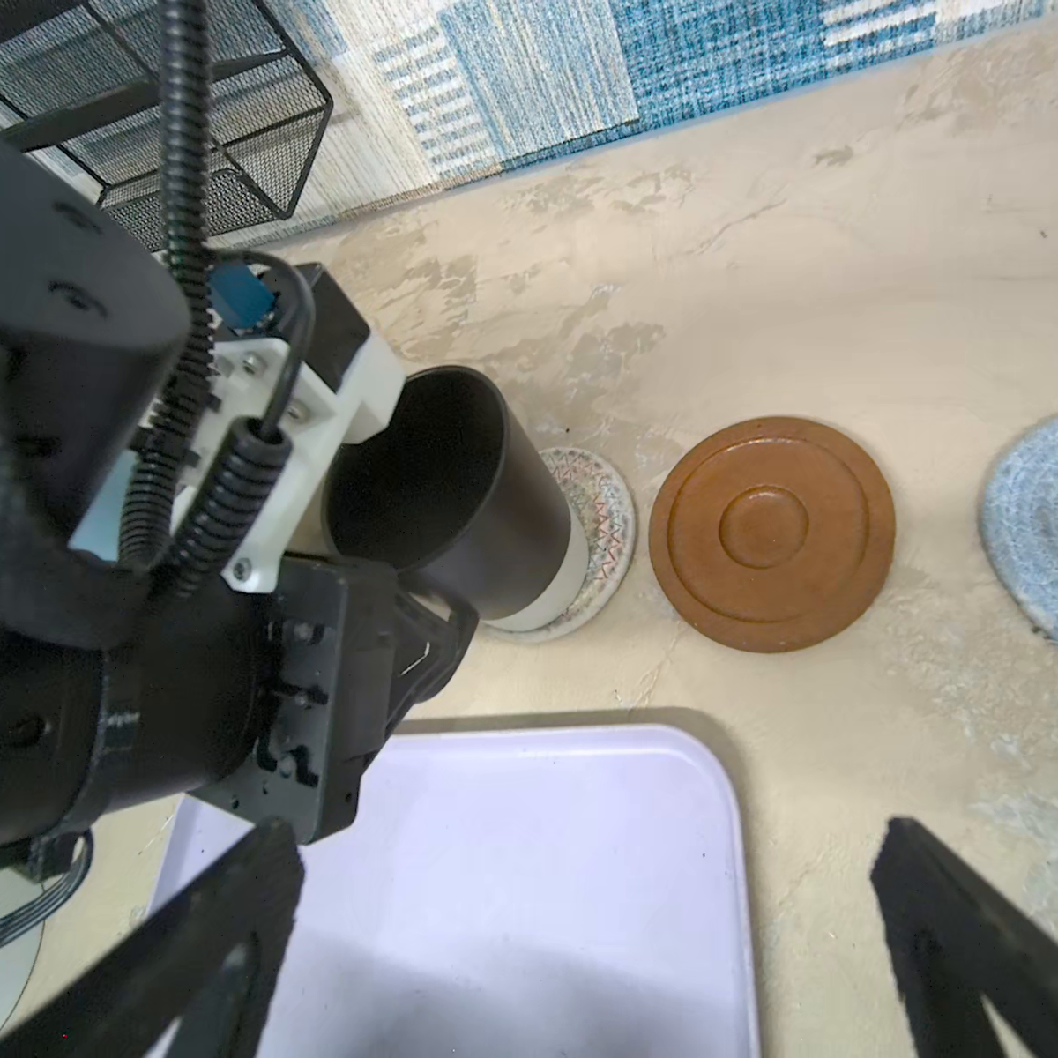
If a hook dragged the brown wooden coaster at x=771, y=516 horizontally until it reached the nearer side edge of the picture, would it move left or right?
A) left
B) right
B
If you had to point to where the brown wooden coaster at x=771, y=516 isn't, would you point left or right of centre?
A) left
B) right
A
